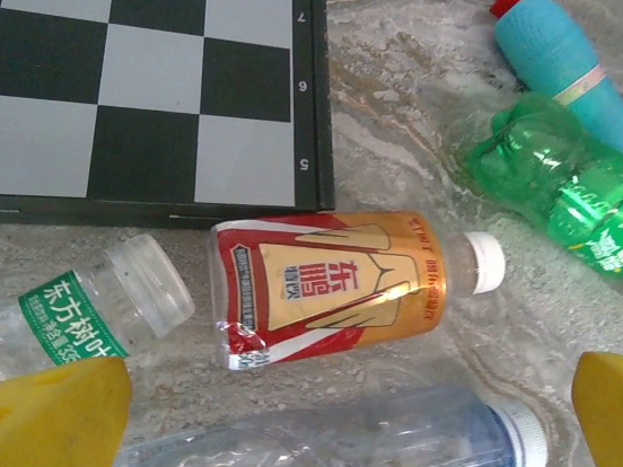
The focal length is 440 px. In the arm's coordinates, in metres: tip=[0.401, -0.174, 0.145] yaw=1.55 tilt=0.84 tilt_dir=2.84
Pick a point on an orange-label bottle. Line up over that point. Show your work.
Orange-label bottle: at (338, 298)
Going straight down, the gripper lands at: (270, 378)
Offset right in the image ~ 0.015 m
Offset up in the image ~ 0.028 m
Image right, in the arm's axes = (cos(yaw), sin(yaw)) = (cos(1.55), sin(1.55)) = (0.021, 1.000)
Image up, in the arm's axes = (-sin(yaw), cos(yaw)) = (-1.000, 0.021)
Move = offset right * image right + offset up * image up = 0.015 * (0.021, 1.000) + 0.028 * (-1.000, 0.021) = (-0.028, 0.016) m
Target = tip + move = (0.401, -0.174) + (-0.028, 0.016) = (0.373, -0.158) m
Distance to move = sqrt((-0.028)**2 + 0.016**2) = 0.032 m
Lined up already (within 0.02 m)? 0.032 >= 0.02, so no
